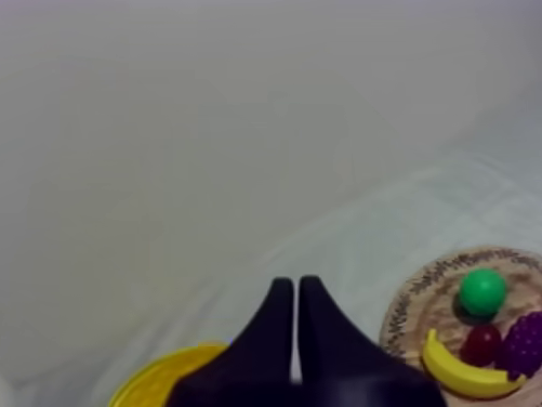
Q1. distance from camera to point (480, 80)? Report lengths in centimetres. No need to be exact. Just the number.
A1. 87

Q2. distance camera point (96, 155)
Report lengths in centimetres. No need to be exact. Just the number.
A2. 57

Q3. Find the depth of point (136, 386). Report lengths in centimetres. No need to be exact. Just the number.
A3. 50

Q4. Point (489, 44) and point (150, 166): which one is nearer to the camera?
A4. point (150, 166)

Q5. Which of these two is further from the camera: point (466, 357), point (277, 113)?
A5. point (277, 113)

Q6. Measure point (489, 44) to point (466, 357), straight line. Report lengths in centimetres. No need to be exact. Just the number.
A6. 73

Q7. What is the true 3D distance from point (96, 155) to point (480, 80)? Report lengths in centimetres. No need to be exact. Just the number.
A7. 83

